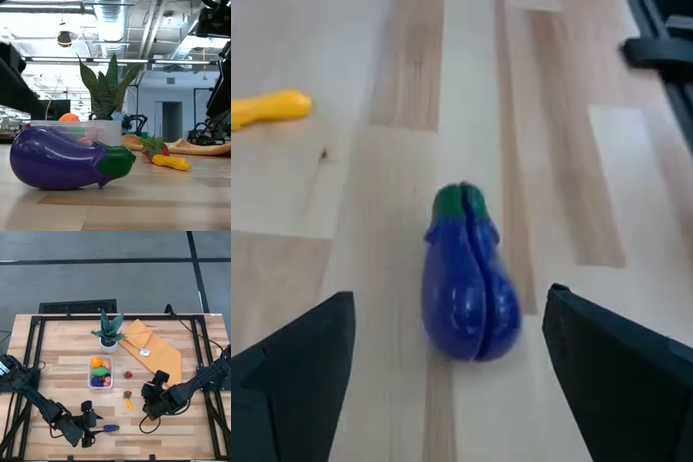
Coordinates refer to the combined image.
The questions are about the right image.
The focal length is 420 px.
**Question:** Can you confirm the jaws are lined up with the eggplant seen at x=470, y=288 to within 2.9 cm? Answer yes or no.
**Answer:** yes

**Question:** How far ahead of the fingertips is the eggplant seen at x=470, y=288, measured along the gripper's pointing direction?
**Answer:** 2.6 cm

